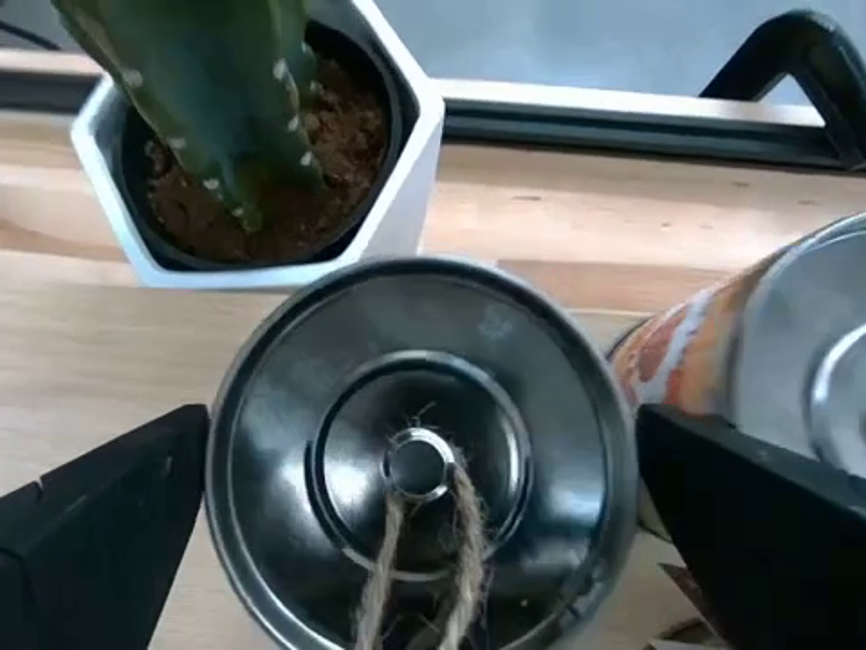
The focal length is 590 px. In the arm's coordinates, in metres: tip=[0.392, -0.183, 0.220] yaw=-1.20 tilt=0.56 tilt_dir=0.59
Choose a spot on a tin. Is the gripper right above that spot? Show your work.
Tin: pixel (798, 351)
Where the gripper would land: (436, 425)
Gap right in the picture ≈ 0.066 m
Gap up in the picture ≈ 0.014 m
Picture right, in the arm's axes = (cos(yaw), sin(yaw)) = (cos(-1.20), sin(-1.20)) = (0.362, -0.932)
Picture up, in the arm's axes = (-sin(yaw), cos(yaw)) = (0.932, 0.362)
Move = gap right * picture right + gap up * picture up = 0.066 * (0.362, -0.932) + 0.014 * (0.932, 0.362) = (0.037, -0.056) m
Target = tip + move = (0.392, -0.183) + (0.037, -0.056) = (0.429, -0.239) m
Distance to move = sqrt(0.037^2 + (-0.056)^2) = 0.067 m
Lined up (within 0.02 m)? 0.067 >= 0.02, so no
